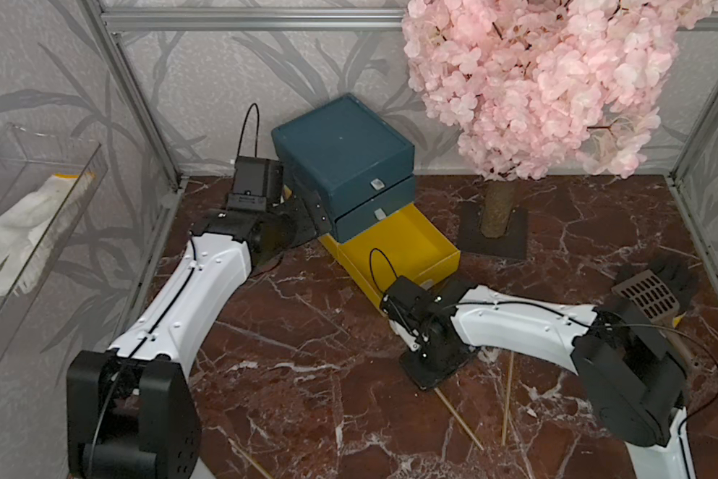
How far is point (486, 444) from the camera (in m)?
0.849
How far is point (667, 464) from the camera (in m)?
0.563
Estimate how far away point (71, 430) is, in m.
0.453
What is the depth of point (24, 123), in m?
0.804
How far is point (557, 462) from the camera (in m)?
0.835
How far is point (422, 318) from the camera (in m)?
0.699
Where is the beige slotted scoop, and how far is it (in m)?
(648, 299), 0.980 m
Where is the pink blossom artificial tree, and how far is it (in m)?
(543, 66), 0.636 m
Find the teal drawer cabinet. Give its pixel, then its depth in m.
(364, 164), 0.935 m
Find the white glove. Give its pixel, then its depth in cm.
(17, 248), 68.6 cm
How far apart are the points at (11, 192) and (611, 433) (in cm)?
85.6
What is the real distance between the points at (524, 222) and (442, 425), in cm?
47.3
